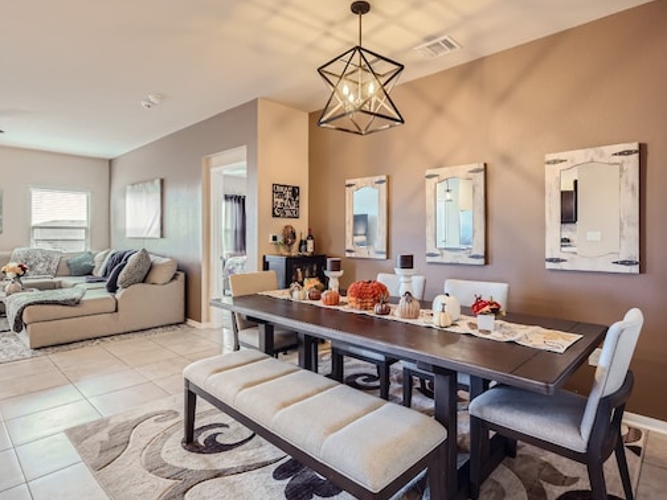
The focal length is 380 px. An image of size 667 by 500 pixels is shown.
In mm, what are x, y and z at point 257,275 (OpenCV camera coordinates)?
(-655, 223, 3327)

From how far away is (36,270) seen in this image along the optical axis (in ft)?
21.3

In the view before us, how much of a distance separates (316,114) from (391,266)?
2119 millimetres

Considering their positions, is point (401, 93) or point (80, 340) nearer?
point (401, 93)

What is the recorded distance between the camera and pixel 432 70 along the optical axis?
339cm

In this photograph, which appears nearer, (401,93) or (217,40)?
(217,40)

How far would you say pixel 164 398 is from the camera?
118 inches

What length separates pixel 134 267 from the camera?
5.02 meters

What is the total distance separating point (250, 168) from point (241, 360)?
103 inches

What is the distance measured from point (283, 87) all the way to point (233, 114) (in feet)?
3.09

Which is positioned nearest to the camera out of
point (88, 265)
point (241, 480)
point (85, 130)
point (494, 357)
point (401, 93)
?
point (494, 357)

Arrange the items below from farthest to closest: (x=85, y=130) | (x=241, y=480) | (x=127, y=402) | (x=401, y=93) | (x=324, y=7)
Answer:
(x=85, y=130) > (x=401, y=93) > (x=127, y=402) > (x=324, y=7) > (x=241, y=480)

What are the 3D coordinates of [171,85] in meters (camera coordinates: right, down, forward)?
(-1.64, -1.69, 3.90)

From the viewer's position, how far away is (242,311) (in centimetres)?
251

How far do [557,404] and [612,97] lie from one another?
2.11m

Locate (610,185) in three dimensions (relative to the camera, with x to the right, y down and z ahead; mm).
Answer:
(1905, -441, 2465)

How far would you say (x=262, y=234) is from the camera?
168 inches

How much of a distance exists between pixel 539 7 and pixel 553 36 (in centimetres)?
41

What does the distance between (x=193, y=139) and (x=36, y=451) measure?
3.97 meters

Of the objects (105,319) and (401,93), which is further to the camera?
(105,319)

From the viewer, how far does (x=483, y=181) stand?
3093 millimetres

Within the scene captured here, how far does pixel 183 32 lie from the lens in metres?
2.87

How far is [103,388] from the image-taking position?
322cm
